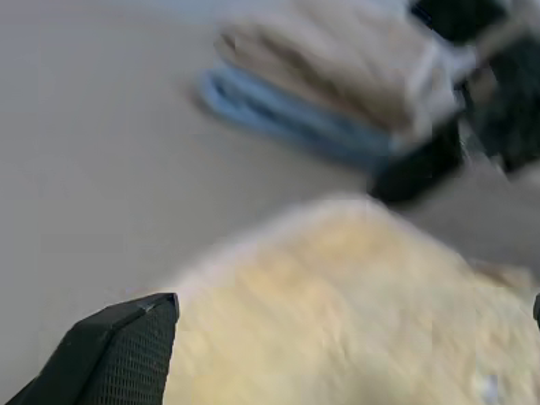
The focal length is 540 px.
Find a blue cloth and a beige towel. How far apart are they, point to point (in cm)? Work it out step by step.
Blue cloth: at (235, 93), depth ≈ 38.2 cm
Beige towel: at (357, 59), depth ≈ 35.4 cm
Difference in the image plane ≈ 8.4 cm
Depth difference = 38.2 − 35.4 = 2.8 cm
Total distance = √(difference in the image plane² + depth difference²) = √(8.4² + 2.8²) = 8.9 cm
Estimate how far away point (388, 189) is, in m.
0.304
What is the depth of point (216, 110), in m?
0.387
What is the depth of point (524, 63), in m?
0.259
